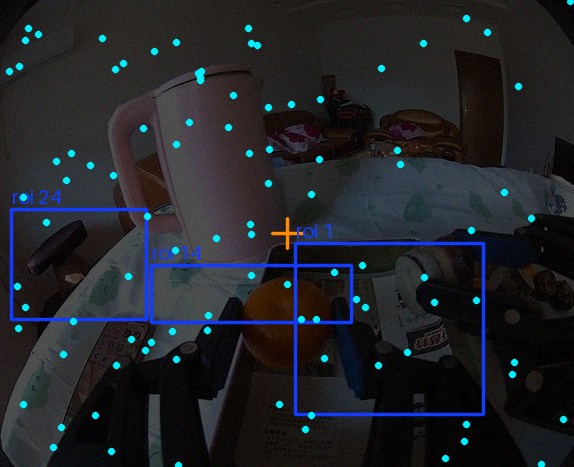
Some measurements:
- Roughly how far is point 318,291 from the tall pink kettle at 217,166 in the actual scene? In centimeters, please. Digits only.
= 17.1
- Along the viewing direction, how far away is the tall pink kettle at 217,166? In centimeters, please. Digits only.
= 22.2
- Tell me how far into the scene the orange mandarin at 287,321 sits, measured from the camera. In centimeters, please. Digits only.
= 9.5
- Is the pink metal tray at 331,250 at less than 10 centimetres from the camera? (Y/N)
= N.
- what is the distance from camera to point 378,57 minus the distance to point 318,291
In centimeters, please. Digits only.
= 293.8
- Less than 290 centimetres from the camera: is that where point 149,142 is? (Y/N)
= Y.
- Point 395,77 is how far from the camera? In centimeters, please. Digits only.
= 308.6
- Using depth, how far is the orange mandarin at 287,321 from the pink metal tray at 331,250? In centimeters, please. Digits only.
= 13.1
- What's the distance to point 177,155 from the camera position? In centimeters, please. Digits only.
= 21.2
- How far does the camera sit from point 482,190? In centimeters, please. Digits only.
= 32.0
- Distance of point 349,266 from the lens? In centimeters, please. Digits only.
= 22.6
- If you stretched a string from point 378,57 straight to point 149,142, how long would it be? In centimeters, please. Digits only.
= 391.0
